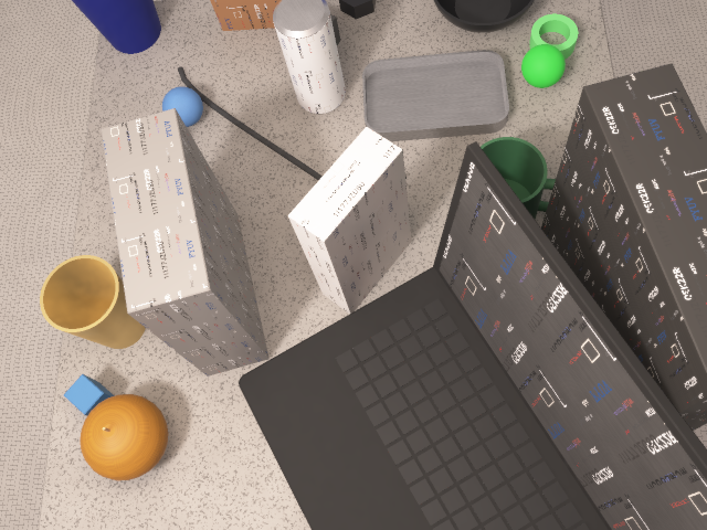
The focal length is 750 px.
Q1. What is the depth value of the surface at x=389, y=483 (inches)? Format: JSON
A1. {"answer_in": 25.3}

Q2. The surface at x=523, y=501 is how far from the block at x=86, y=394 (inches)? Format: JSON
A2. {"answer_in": 15.5}

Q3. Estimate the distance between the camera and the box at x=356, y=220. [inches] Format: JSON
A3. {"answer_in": 22.8}

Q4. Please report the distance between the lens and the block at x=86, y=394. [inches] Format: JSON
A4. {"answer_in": 26.6}

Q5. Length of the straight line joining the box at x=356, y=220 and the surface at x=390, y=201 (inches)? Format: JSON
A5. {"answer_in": 2.0}

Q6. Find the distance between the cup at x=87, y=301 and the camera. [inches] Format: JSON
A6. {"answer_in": 28.1}

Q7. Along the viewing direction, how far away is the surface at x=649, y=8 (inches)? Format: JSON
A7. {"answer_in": 65.9}

